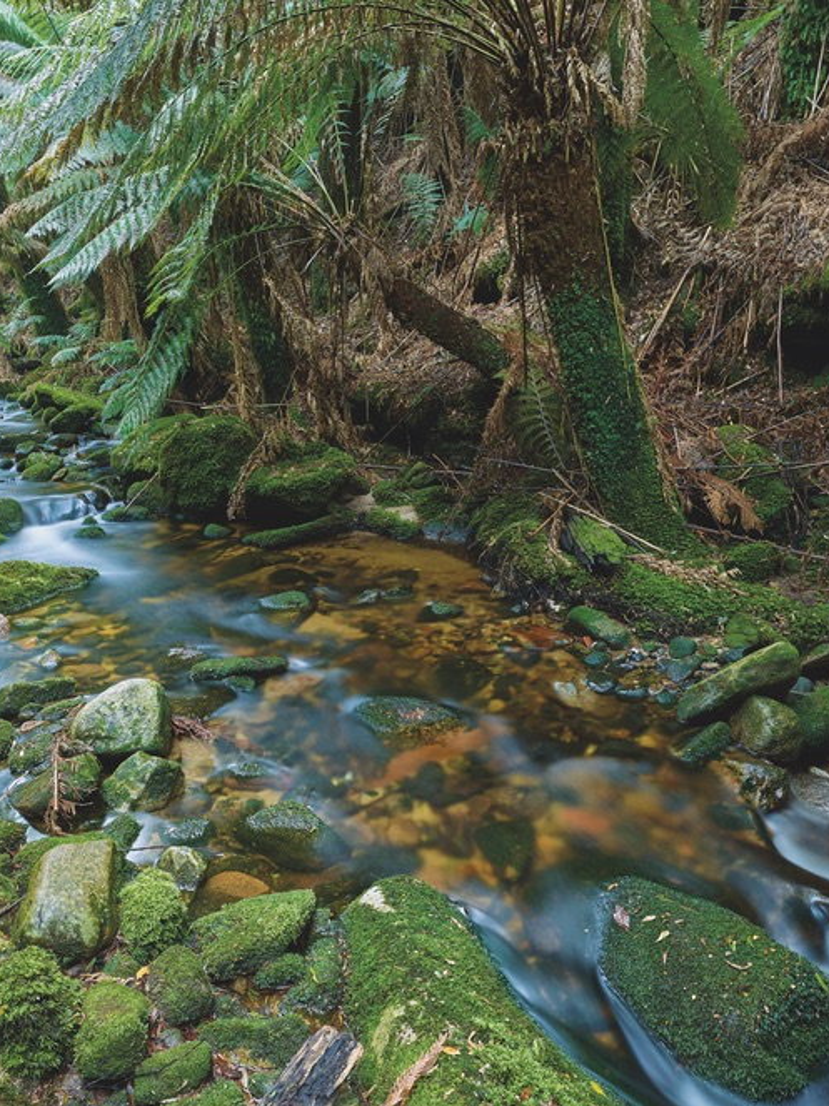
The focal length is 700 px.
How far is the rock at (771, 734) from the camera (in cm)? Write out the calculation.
Opposite edges: (732, 714), (803, 743)
Actual span: about 32.1 cm
Span in pixels = sqrt((803 - 732)^2 + (743 - 714)^2) = 77 px
Depth = focal length * actual span / span in pixels = 700 * 32.1 / 77 = 291.8 cm
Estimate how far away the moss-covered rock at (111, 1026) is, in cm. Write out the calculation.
Opposite edges: (111, 980), (111, 1083)
Actual span: about 27.2 cm
Span in pixels = 1083 - 980 = 103 px
Depth = focal length * actual span / span in pixels = 700 * 27.2 / 103 = 184.9 cm
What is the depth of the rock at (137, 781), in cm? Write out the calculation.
Opposite edges: (103, 781), (182, 781)
Actual span: about 34.4 cm
Span in pixels = 182 - 103 = 79 px
Depth = focal length * actual span / span in pixels = 700 * 34.4 / 79 = 304.8 cm
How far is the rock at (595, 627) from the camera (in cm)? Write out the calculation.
Opposite edges: (572, 608), (630, 647)
Actual span: about 39.1 cm
Span in pixels = sqrt((630 - 572)^2 + (647 - 608)^2) = 70 px
Depth = focal length * actual span / span in pixels = 700 * 39.1 / 70 = 391.0 cm
